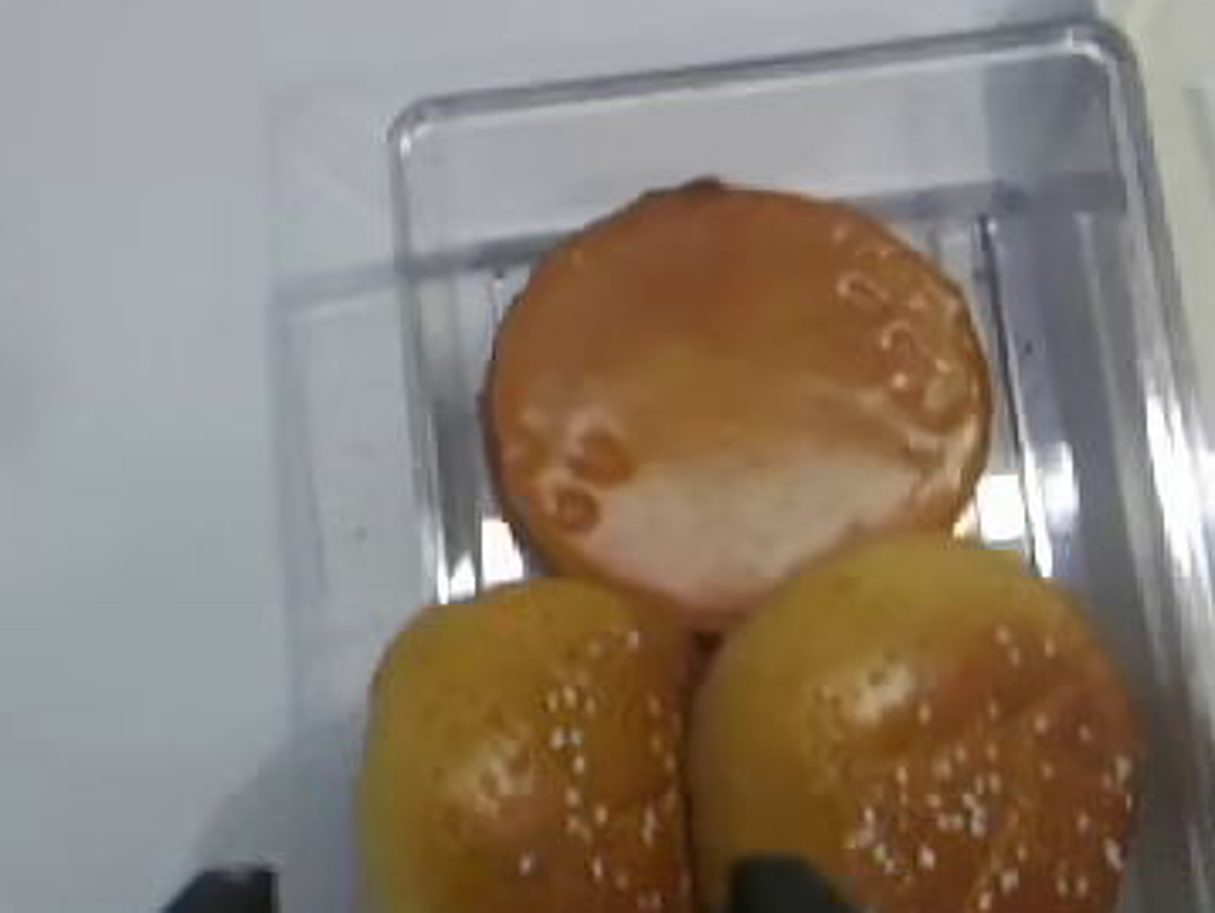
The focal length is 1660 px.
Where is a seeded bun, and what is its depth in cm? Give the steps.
Position in the image: (541, 846)
Edge pixels: (362, 856), (687, 840)
Apparent size = √((687 − 362)² + (856 − 840)²) = 325 px
Actual size ≈ 5.3 cm
Distance from the camera = focal length × actual size ÷ apparent size = 1660 × 5.3 ÷ 325 = 27.1 cm
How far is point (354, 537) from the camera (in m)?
0.34
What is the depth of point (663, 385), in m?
0.32
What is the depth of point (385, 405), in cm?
34.8
